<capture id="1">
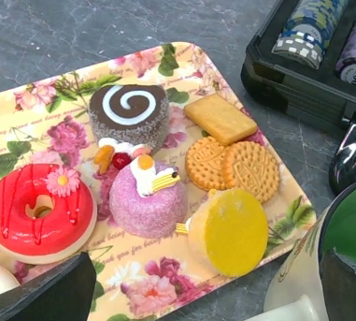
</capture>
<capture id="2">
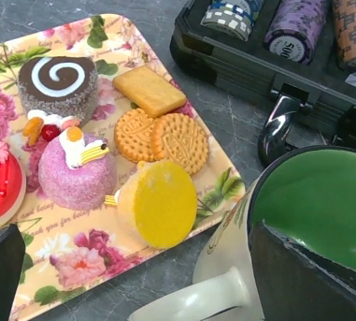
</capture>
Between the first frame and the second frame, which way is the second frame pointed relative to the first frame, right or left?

right

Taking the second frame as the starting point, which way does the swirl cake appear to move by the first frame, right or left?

right

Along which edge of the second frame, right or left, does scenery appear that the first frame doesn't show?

right

